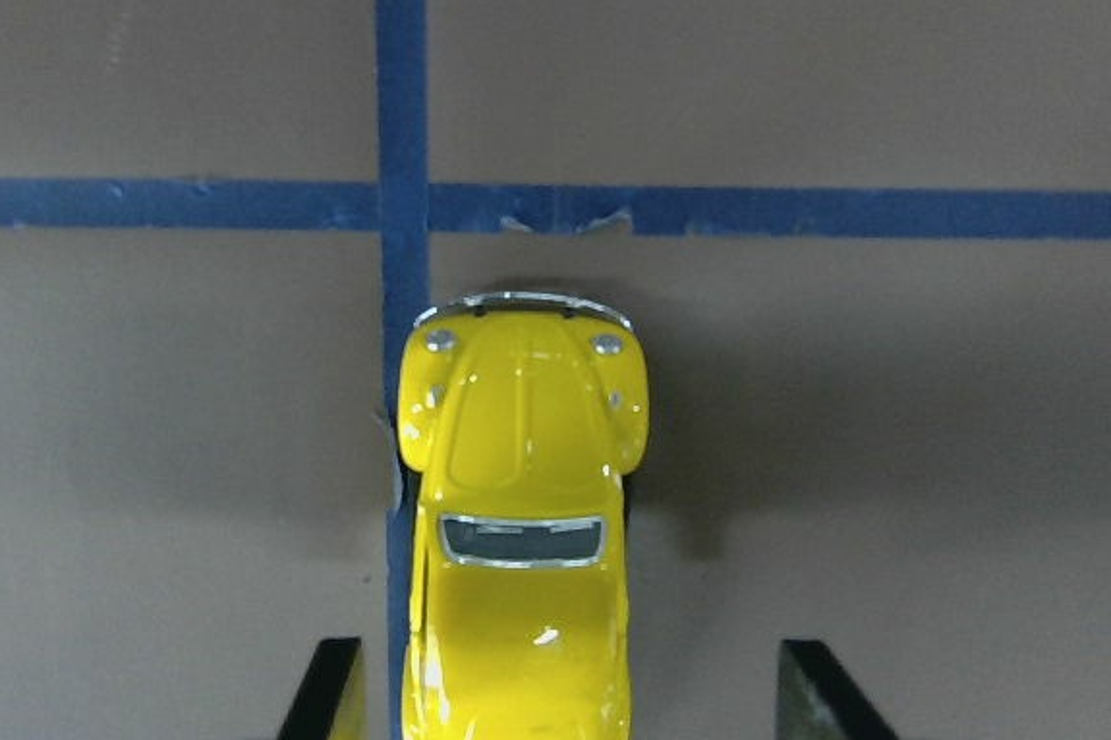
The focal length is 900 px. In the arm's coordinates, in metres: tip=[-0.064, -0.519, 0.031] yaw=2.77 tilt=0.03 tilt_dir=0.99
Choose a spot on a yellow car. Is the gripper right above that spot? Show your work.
Yellow car: pixel (524, 383)
Going straight down, the gripper lands at: (567, 678)
Error right in the picture ≈ -0.006 m
Error up in the picture ≈ 0.051 m
Picture right, in the arm's axes = (cos(yaw), sin(yaw)) = (cos(2.77), sin(2.77)) = (-0.932, 0.363)
Picture up, in the arm's axes = (-sin(yaw), cos(yaw)) = (-0.363, -0.932)
Move = error right × picture right + error up × picture up = -0.006 × (-0.932, 0.363) + 0.051 × (-0.363, -0.932) = (-0.013, -0.050) m
New position = tip + move = (-0.064, -0.519) + (-0.013, -0.050) = (-0.077, -0.569) m
Distance to move = √((-0.013)² + (-0.050)²) = 0.052 m
Lined up (within 0.02 m)? 0.052 ≥ 0.02, so no
